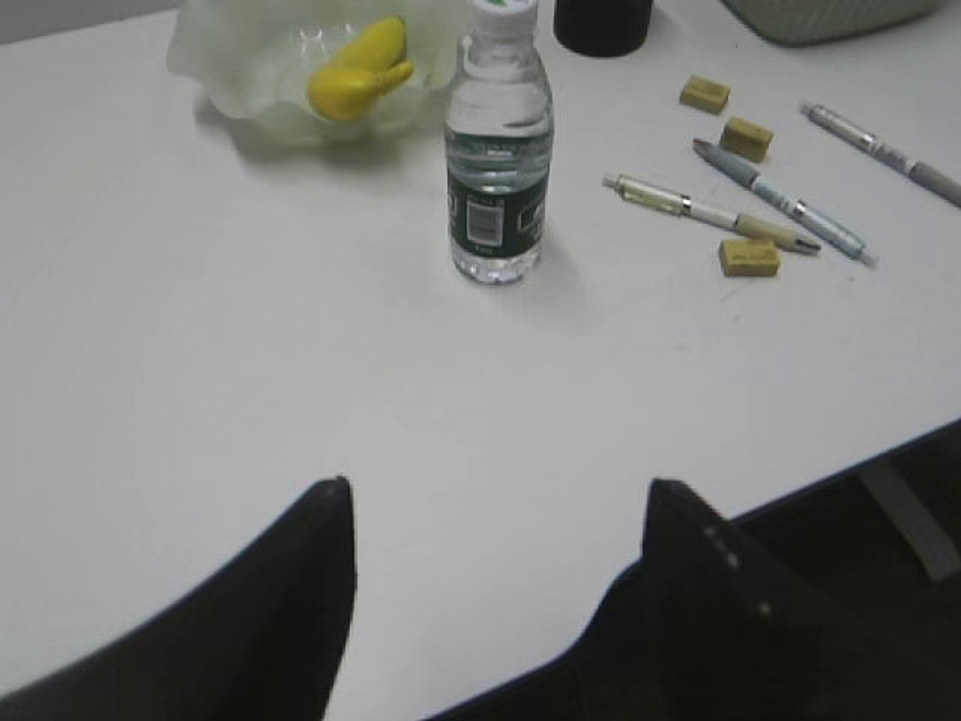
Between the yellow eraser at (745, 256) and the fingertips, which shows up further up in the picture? The yellow eraser at (745, 256).
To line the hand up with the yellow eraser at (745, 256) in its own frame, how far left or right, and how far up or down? 159mm to the right / 45mm down.
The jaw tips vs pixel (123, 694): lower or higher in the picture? Higher.
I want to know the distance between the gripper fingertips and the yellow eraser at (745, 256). Roughly 386mm.
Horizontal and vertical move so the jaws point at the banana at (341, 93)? 91mm to the left / 49mm up.
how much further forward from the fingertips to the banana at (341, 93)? Roughly 379mm.
